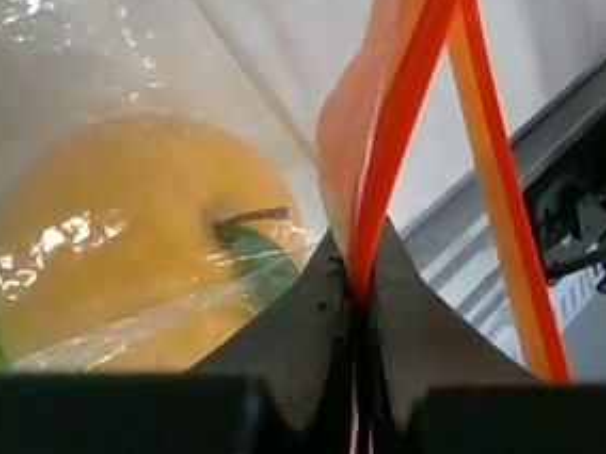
### camera to point (x=5, y=13) distance pls
A: 0.42 m B: 0.25 m
B

### camera to point (x=286, y=307) distance pls
A: 0.10 m B: 0.17 m
A

### depth of point (x=312, y=354)
A: 0.09 m B: 0.14 m
A

### What's the camera's distance to point (x=65, y=69)?
A: 0.14 m B: 0.26 m
B

### How much distance lies between point (x=286, y=307) and point (x=5, y=13), point to point?
A: 0.18 m B: 0.09 m
A

### How much deeper does point (x=141, y=118) sit in the image than point (x=56, y=408)?
A: 0.73 m B: 0.14 m C: 0.42 m D: 0.24 m
D

### What depth would a depth sensor at the camera report for point (x=425, y=114)?
A: 0.64 m B: 0.15 m C: 0.24 m D: 0.40 m
D

### How far is point (x=56, y=408) away from point (x=65, y=69)?
A: 0.52 m B: 0.24 m C: 0.11 m
B

